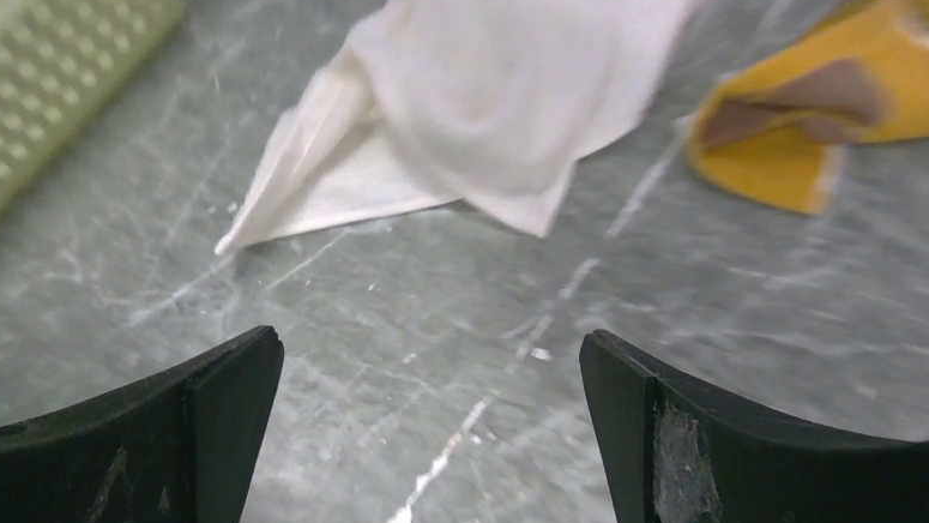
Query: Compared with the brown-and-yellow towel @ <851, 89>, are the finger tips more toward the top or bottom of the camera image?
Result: bottom
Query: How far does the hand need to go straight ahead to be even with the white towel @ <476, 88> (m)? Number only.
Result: 0.192
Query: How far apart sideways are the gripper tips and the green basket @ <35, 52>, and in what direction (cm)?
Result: left: 21.6
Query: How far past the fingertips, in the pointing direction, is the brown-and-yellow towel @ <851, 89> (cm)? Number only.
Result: 15.6
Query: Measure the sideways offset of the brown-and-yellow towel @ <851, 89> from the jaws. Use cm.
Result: right: 20.5
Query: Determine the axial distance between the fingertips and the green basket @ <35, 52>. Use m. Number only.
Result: 0.187
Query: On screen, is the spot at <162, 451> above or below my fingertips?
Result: below
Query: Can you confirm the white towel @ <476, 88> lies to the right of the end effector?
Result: yes
